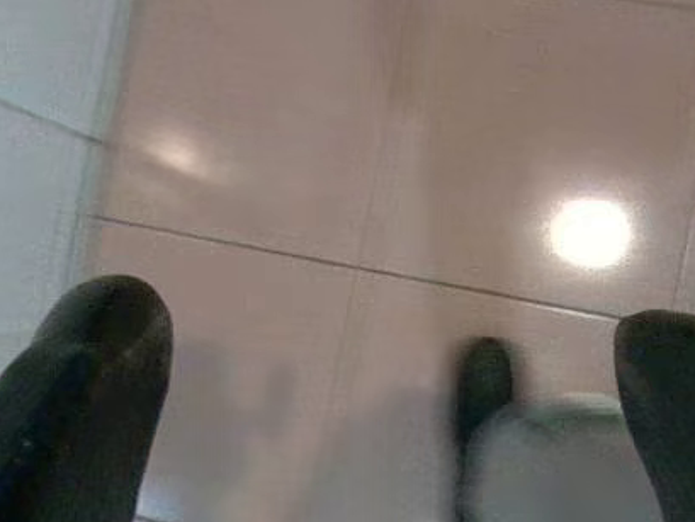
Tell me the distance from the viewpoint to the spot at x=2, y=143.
Looks like 20.8in.
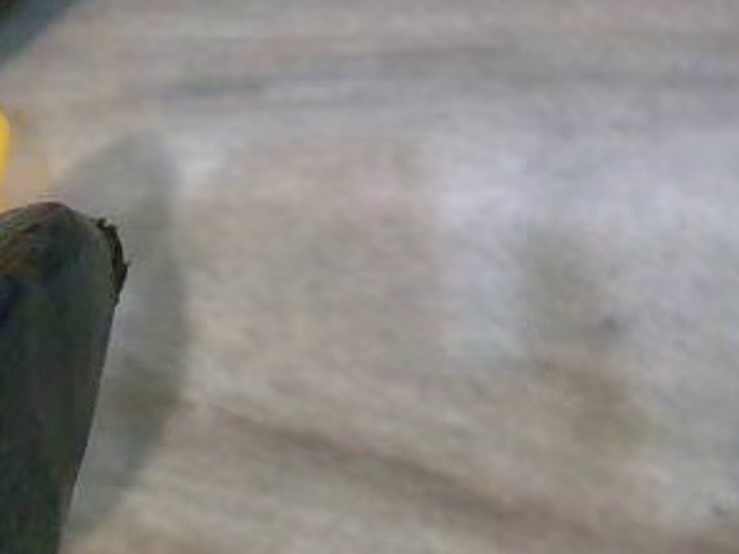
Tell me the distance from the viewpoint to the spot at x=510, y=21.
Looks like 10.1in.
